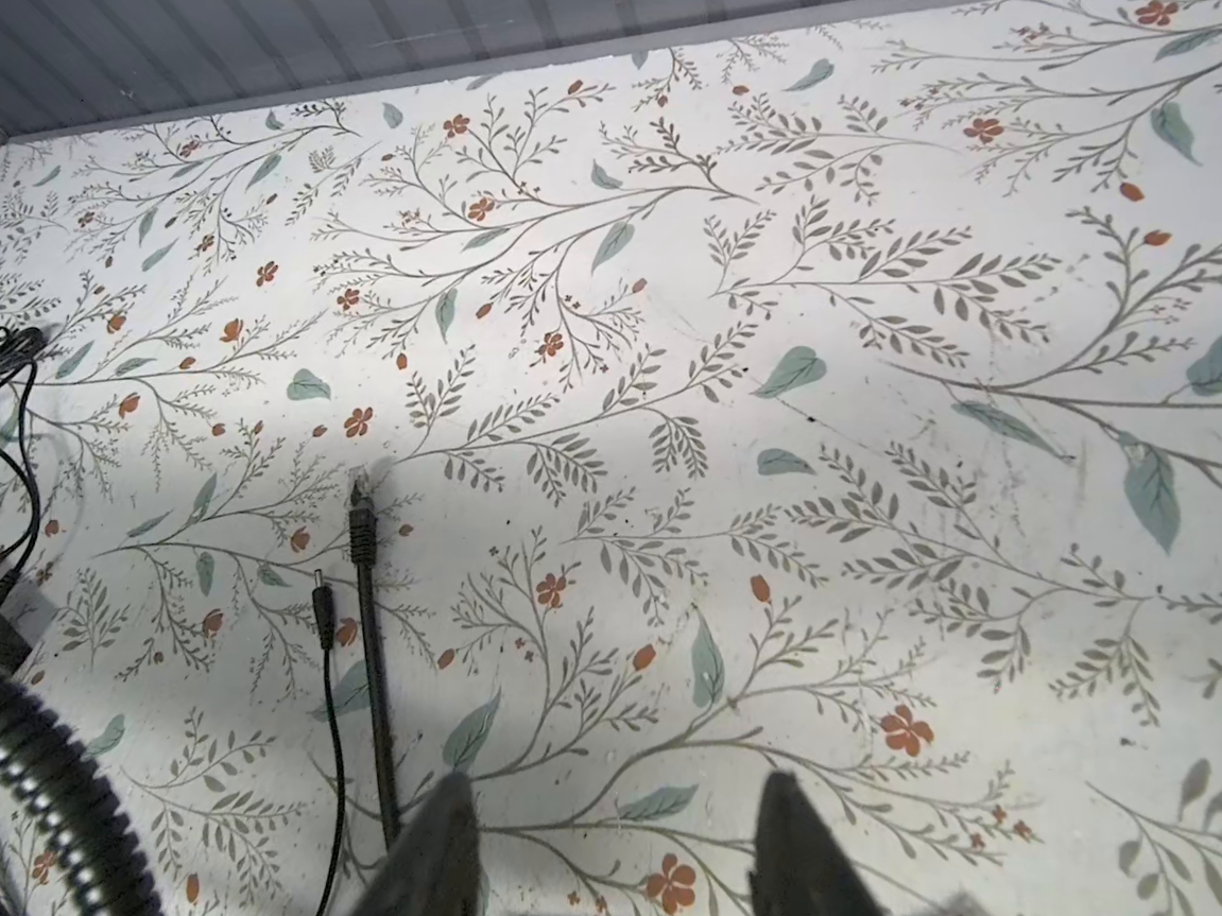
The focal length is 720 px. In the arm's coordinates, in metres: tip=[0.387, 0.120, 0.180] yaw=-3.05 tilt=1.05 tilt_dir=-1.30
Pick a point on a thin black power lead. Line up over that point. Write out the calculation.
Thin black power lead: at (324, 592)
Where the gripper would land: (763, 845)
Gap right in the image: about -0.183 m
Gap up in the image: about 0.095 m
Image right, in the arm's axes = (cos(yaw), sin(yaw)) = (cos(-3.05), sin(-3.05)) = (-0.996, -0.091)
Image up, in the arm's axes = (-sin(yaw), cos(yaw)) = (0.091, -0.996)
Move = gap right * image right + gap up * image up = -0.183 * (-0.996, -0.091) + 0.095 * (0.091, -0.996) = (0.191, -0.078) m
Goal = tip + move = (0.387, 0.120) + (0.191, -0.078) = (0.578, 0.042) m
Length of the move = sqrt(0.191^2 + (-0.078)^2) = 0.206 m
Already lined up (within 0.02 m)? 0.206 >= 0.02, so no
